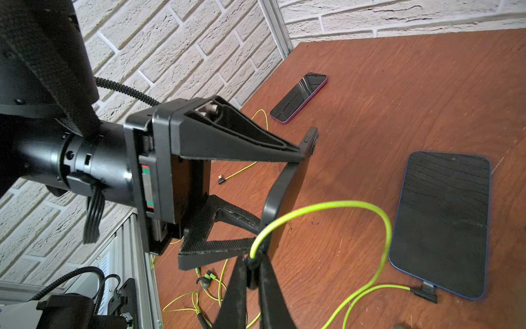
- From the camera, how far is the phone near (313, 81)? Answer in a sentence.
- It's 0.435 meters away.
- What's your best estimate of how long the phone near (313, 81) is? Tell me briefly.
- Estimated 0.145 meters.
